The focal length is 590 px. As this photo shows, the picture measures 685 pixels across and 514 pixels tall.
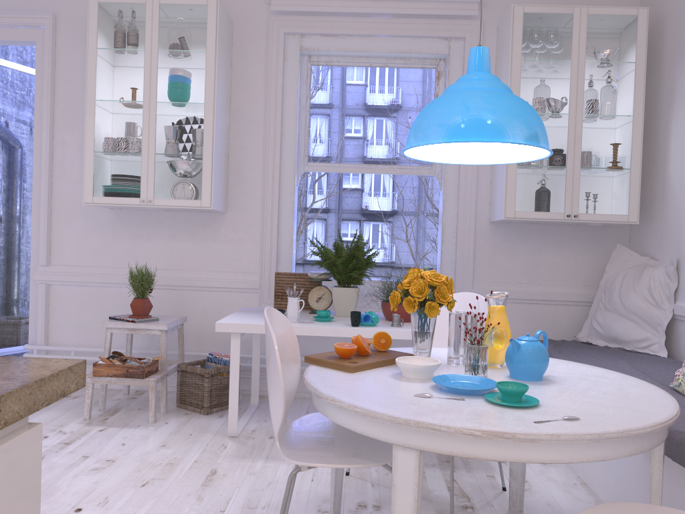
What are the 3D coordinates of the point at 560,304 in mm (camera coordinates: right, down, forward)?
(1476, 324, 4022)

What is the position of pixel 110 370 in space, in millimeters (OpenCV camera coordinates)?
(-1304, 636, 3327)

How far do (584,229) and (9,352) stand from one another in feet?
15.3

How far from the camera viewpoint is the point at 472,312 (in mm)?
2162

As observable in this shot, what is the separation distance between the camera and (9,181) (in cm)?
491

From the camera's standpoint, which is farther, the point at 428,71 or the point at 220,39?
the point at 428,71

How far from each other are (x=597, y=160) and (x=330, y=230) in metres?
4.18

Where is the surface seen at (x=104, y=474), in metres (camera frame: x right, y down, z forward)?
(-1.04, 0.95, 2.60)

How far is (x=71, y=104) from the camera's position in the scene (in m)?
4.10

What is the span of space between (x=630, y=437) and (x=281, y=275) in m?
2.60

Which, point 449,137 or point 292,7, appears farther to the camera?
point 292,7

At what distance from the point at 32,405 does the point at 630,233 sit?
13.0ft

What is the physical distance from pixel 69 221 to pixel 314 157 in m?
1.75

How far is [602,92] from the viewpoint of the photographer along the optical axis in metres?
3.60

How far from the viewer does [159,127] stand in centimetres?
369

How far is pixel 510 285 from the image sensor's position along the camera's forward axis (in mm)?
4026

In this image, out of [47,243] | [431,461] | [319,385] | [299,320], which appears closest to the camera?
[319,385]

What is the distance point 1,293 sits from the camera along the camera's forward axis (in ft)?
16.0

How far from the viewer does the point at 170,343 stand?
13.5ft

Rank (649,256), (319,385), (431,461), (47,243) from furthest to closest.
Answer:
(47,243) → (649,256) → (431,461) → (319,385)

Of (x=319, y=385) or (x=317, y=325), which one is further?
(x=317, y=325)

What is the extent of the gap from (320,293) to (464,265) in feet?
3.48

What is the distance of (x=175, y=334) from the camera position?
4.11 m
